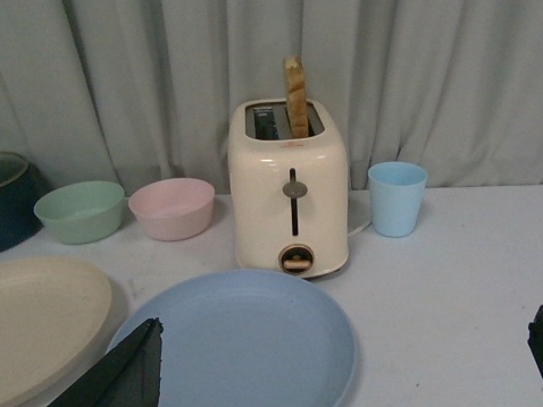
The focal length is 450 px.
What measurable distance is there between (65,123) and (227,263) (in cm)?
33.0

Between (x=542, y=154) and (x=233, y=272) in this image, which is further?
(x=542, y=154)

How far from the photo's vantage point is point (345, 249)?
530 mm

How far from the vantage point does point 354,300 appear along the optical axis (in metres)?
0.500

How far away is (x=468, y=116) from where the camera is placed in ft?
2.109

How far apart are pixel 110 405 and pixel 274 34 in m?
0.595

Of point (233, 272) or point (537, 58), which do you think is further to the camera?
point (537, 58)

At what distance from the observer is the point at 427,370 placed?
408 millimetres

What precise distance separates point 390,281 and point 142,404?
0.471 meters

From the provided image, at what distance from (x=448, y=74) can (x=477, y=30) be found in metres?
0.065

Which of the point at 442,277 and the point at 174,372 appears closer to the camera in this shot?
the point at 174,372

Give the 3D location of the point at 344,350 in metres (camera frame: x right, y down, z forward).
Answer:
(0.067, 0.136, 0.409)

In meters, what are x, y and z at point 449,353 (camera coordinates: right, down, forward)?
(0.172, 0.146, 0.425)

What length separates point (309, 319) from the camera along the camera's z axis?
459mm

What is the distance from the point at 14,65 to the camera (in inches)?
24.43

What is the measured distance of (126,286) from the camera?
544 millimetres

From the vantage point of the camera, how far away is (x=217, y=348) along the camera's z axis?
0.438 metres

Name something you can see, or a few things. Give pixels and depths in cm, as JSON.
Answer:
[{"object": "blue plate", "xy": [241, 362], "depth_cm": 42.1}, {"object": "beige plate", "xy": [8, 332], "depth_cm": 47.5}]
